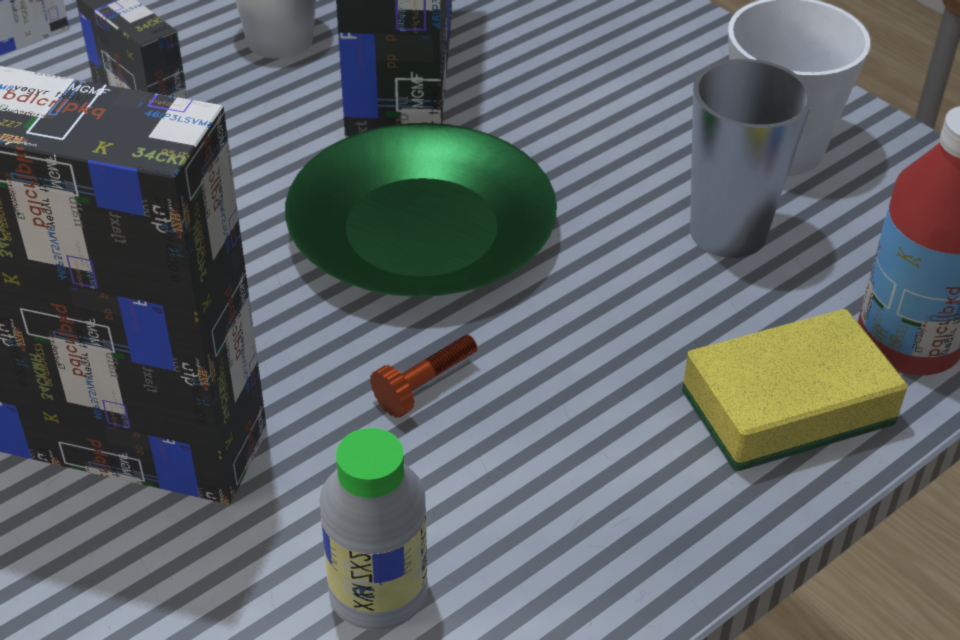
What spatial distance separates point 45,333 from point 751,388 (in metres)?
0.362

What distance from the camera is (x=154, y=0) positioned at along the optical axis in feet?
3.596

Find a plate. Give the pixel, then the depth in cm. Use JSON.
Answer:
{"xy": [420, 209], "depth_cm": 91.7}

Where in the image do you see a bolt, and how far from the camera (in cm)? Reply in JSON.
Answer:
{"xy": [403, 384], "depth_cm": 77.8}

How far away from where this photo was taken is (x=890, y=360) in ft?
2.698

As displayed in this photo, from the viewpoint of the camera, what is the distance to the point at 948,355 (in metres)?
0.816

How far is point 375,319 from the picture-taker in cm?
85.0

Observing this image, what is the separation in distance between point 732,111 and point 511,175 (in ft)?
0.477

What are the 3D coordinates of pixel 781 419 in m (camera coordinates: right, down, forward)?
(0.157, 0.052, 0.755)

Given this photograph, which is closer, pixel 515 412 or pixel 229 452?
pixel 229 452

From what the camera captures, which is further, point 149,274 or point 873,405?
point 873,405

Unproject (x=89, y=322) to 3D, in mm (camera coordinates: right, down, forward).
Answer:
(-183, 1, 678)

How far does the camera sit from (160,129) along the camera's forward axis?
24.49 inches

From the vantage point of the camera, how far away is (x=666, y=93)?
1018 millimetres

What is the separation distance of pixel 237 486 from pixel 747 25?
450mm

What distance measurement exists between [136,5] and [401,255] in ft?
0.814

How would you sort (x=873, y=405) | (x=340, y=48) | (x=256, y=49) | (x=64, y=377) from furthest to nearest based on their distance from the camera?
(x=256, y=49), (x=340, y=48), (x=873, y=405), (x=64, y=377)

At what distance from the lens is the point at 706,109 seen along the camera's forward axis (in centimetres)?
82.3

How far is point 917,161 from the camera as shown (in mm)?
768
